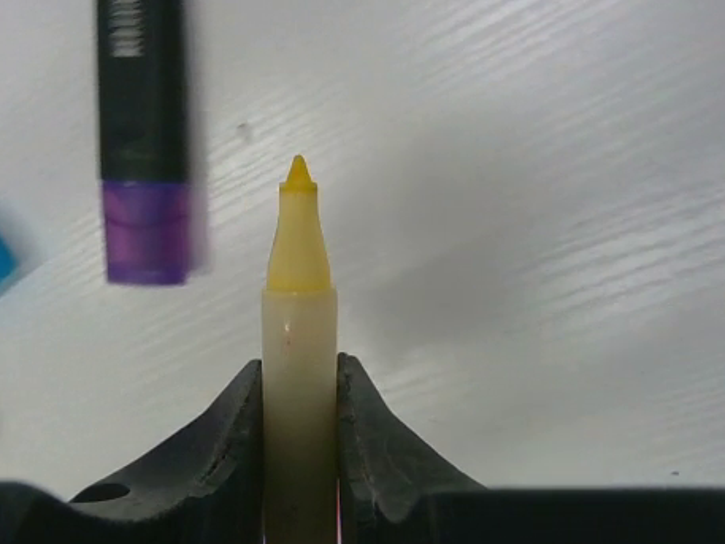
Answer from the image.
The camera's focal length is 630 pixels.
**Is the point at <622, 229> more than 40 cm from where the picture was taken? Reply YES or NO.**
NO.

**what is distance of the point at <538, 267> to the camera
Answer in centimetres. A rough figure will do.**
18 cm.

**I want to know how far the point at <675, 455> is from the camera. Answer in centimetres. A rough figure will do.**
19 cm.

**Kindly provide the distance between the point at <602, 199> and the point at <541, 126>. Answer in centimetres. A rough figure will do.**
3 cm.

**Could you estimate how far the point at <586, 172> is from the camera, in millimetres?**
176 mm.

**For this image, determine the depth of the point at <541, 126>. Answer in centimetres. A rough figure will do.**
17 cm.

